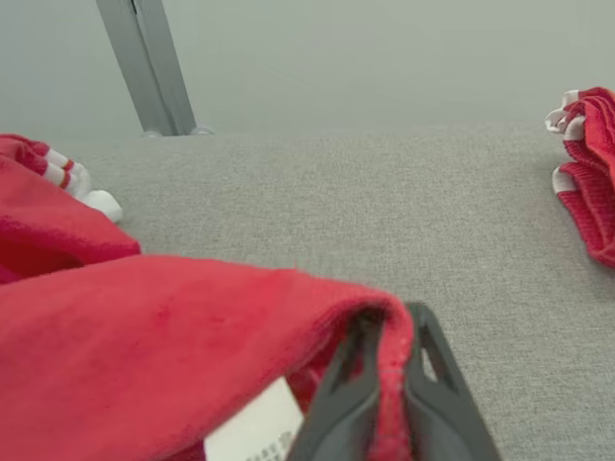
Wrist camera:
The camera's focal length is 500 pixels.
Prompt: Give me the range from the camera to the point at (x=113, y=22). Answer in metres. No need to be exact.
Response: ~0.68 metres

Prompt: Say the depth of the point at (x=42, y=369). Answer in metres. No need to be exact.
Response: ~0.14 metres

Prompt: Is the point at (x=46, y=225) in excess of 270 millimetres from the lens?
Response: No

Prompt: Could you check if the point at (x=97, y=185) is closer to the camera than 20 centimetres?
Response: No

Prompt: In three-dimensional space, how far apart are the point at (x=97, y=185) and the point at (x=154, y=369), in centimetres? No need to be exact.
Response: ~26 centimetres

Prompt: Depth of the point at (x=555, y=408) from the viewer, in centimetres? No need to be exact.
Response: ~19 centimetres

